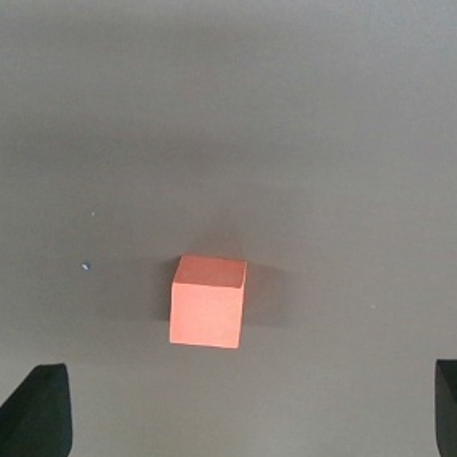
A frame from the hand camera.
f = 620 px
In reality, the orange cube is 65 mm wide.
